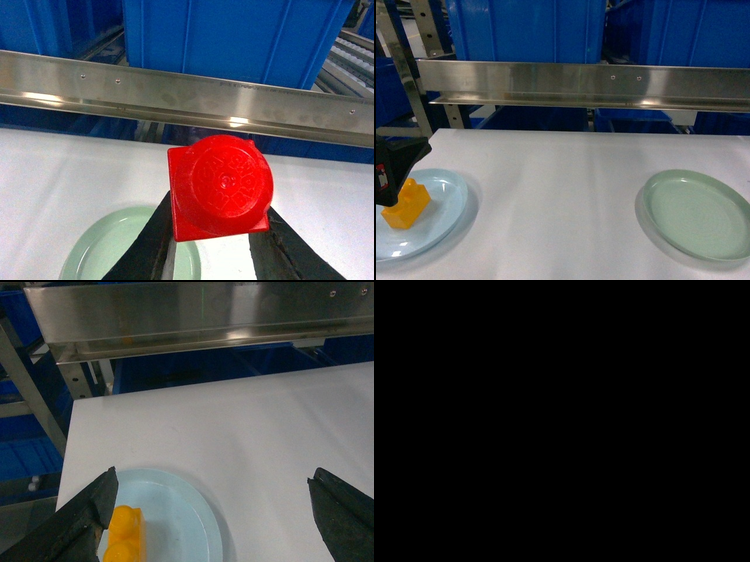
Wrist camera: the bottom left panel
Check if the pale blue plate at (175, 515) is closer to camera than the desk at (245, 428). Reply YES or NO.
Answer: YES
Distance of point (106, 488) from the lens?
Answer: 9.0 cm
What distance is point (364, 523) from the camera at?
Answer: 7.1 cm
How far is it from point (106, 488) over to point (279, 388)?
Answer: 43.1 cm
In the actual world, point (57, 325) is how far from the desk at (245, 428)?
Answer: 30.2 cm
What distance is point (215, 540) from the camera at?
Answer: 24.3 cm
